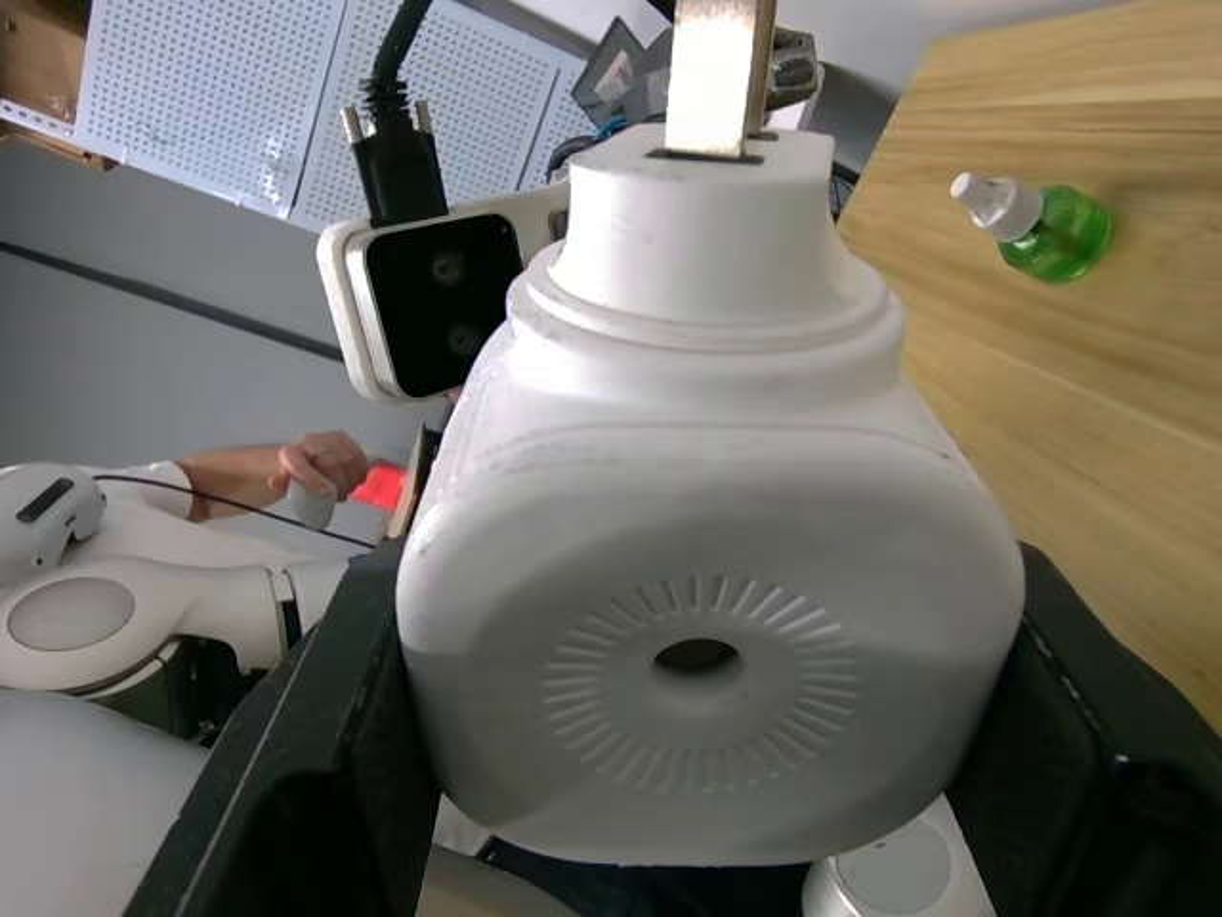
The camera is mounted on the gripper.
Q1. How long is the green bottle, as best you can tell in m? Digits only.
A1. 0.084

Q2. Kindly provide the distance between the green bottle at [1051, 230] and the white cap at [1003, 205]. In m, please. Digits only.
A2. 0.029

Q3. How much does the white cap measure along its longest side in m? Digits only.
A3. 0.045

